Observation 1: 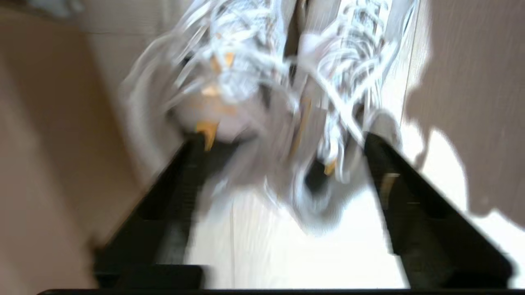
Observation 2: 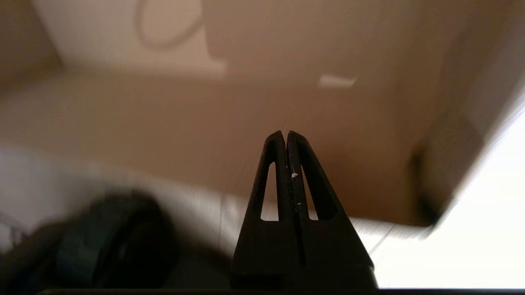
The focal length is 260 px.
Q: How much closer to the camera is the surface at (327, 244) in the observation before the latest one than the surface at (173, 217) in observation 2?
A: 0.090 metres
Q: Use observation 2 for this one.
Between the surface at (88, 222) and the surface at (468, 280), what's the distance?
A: ~0.450 metres
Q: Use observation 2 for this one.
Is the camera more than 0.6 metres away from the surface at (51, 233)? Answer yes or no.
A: No
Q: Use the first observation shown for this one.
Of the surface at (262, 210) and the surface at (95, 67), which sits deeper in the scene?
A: The surface at (262, 210)
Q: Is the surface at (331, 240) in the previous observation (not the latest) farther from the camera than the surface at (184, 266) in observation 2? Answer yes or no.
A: No
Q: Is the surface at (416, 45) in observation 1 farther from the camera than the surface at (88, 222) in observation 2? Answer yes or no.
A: No
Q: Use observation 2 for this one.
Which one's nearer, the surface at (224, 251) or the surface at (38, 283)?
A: The surface at (38, 283)
